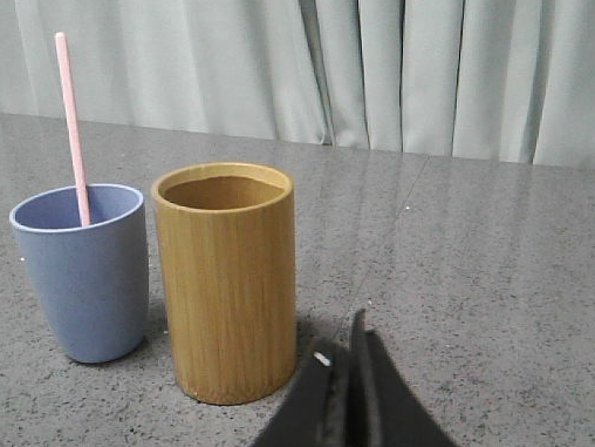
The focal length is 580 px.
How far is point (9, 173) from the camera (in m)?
0.741
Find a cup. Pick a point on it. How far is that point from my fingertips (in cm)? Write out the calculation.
Where the fingertips would meet: pixel (350, 382), depth ~ 11.7 cm
Cup: pixel (88, 271), depth ~ 35.4 cm
Ahead = object depth - fingertip depth = 35.4 - 11.7 = 23.7 cm
Right of the fingertips ~ -15.4 cm
Down from the fingertips ~ -0.3 cm
Total distance = sqrt(ahead**2 + right**2 + down**2) = sqrt(23.7**2 + (-15.4)**2 + (-0.3)**2) = 28.3 cm
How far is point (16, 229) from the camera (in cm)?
34.5
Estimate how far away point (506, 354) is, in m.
0.403
